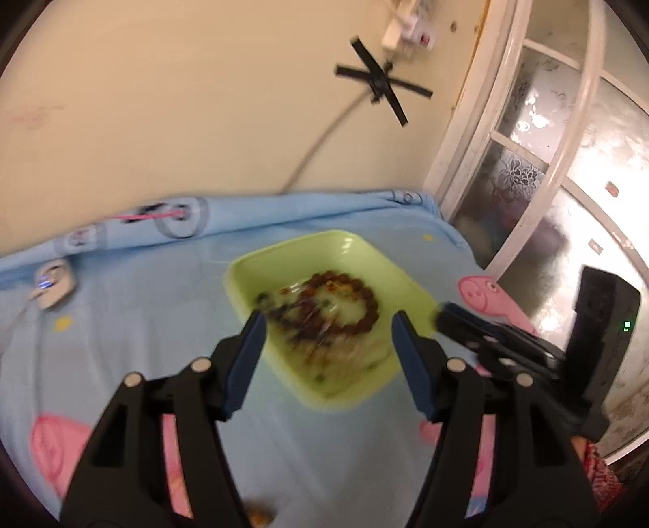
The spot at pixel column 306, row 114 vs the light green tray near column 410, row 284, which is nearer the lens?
I'd say the light green tray near column 410, row 284.
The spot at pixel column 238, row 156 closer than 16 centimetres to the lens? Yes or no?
no
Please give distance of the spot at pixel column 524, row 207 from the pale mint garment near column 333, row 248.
I don't see any pale mint garment in this image.
